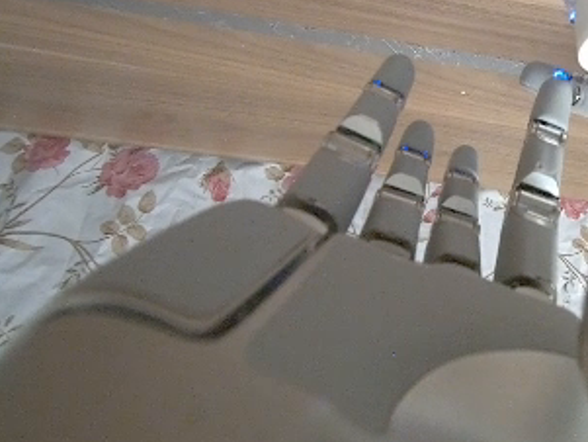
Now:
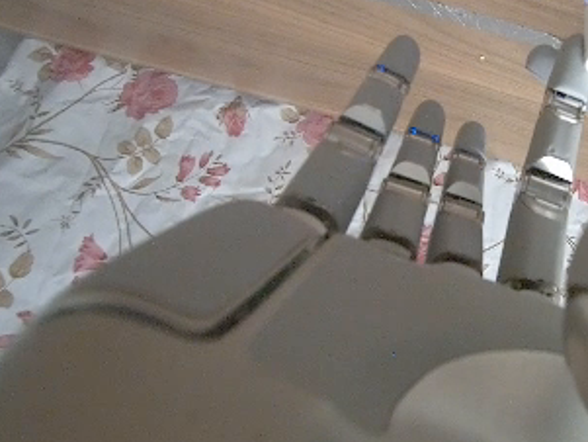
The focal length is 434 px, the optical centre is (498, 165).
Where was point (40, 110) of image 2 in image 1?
[16, 202]
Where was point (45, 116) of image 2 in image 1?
[22, 207]
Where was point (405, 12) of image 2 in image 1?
[386, 59]
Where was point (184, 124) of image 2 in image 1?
[168, 196]
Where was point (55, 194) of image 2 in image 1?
[38, 286]
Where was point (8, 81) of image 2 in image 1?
out of view
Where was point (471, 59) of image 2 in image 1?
[452, 95]
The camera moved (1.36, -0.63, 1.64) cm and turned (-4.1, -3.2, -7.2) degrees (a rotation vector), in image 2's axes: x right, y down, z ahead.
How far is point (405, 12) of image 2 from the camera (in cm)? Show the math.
Match in image 1: (386, 59)
Lens distortion: small, but non-square pixels can throw off triangulation
Estimated depth ≈ 36.1 cm
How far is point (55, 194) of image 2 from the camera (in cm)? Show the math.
Match in image 1: (38, 286)
Lens distortion: small, but non-square pixels can throw off triangulation
Estimated depth ≈ 47.6 cm
